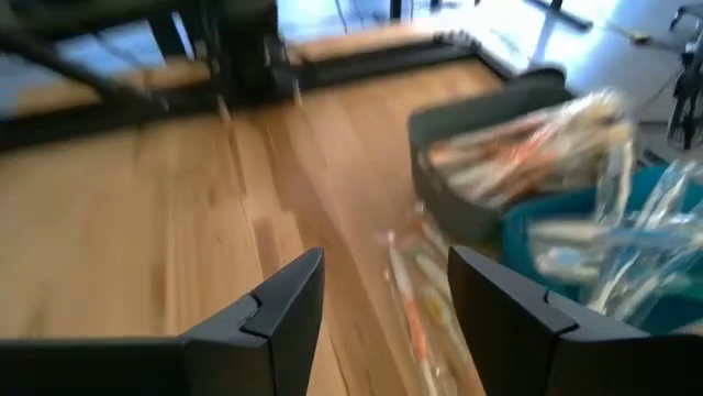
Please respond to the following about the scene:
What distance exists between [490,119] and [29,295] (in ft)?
1.622

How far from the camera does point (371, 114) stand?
0.503 m

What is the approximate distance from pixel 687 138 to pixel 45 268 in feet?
6.464

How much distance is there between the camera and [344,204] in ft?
1.285

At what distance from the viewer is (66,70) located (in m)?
0.417

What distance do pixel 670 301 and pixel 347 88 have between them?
45.4cm

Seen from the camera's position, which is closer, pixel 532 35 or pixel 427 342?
pixel 427 342

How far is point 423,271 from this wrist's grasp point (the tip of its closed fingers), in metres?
0.233

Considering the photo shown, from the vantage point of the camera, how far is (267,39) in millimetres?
487

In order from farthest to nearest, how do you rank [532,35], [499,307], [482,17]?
[482,17]
[532,35]
[499,307]

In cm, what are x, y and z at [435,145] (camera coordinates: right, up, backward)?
(8.4, 5.6, -38.6)

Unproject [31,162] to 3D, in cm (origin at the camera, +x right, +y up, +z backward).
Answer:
(-41.9, 4.5, -44.9)

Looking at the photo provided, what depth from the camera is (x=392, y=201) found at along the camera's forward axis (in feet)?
1.287

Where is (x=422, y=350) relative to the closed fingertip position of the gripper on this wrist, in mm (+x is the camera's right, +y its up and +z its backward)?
(41, -104, -174)

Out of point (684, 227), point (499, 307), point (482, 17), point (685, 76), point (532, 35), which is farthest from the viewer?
point (482, 17)

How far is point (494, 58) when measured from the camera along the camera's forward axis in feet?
1.871

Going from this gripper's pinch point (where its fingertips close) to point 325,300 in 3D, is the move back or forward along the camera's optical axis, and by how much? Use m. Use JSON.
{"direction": "forward", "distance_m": 0.207}

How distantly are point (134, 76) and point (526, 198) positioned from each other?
2.042ft

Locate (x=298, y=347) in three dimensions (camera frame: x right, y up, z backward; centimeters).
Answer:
(-1.3, -3.2, -7.5)

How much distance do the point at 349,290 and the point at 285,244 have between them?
0.084 meters

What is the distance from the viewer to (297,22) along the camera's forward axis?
8.909 ft

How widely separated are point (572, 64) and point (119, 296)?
266.4 centimetres

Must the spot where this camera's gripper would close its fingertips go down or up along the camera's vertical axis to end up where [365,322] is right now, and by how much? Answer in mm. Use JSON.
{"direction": "down", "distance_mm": 88}

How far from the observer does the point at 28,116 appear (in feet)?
1.603

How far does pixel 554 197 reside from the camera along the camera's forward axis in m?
0.309

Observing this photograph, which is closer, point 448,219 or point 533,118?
point 448,219

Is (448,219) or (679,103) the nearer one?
(448,219)
